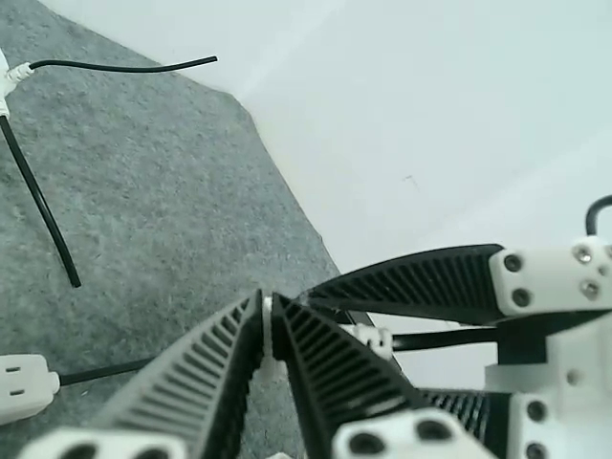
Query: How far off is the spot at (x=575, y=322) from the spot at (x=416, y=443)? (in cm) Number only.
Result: 8.7
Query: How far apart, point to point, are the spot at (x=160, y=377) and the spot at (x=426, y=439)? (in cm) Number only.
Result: 5.2
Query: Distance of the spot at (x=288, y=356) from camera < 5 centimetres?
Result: No.
